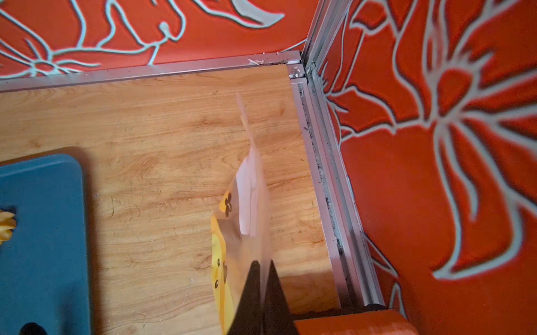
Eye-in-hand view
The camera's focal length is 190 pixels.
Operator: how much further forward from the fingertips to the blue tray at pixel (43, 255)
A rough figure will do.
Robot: Close to 10 centimetres.
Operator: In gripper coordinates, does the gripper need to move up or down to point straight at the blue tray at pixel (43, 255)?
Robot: It's down.
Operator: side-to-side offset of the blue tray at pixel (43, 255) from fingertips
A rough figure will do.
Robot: Roughly 28 centimetres left.
